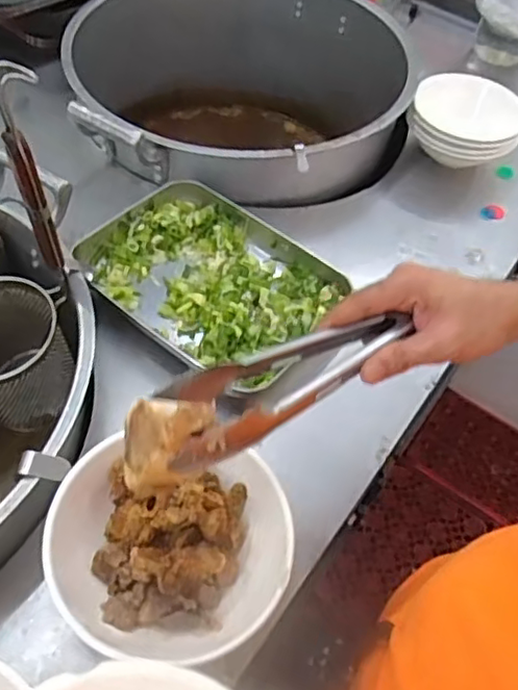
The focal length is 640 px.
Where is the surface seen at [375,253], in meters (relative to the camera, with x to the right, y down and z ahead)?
(0.139, -0.110, 0.774)

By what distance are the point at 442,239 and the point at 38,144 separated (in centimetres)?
52.7

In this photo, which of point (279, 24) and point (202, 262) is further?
point (279, 24)

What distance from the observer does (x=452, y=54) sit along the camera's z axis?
3.428 ft

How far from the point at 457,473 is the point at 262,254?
105.4 cm

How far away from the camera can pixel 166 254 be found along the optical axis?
27.99 inches

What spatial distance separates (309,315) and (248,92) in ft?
2.018

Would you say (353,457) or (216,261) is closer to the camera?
(353,457)

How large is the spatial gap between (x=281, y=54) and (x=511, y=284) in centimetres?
73.0

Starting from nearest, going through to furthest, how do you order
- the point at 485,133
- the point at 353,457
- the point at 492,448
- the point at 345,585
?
the point at 353,457 → the point at 485,133 → the point at 345,585 → the point at 492,448

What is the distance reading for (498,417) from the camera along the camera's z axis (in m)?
1.615

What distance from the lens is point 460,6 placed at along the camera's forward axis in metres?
1.065

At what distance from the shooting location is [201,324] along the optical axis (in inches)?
25.91

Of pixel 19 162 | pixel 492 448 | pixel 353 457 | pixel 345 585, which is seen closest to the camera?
pixel 19 162

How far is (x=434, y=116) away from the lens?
0.798m

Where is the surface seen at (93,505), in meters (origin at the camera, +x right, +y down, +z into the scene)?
(-0.132, 0.127, 0.510)

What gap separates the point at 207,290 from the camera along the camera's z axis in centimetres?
67.9

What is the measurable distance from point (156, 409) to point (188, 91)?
34.18 inches

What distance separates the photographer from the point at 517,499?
154.5 centimetres

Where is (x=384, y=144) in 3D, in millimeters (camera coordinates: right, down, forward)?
(156, -252, 802)

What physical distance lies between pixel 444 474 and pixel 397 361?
1202mm

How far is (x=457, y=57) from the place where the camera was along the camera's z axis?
41.32 inches
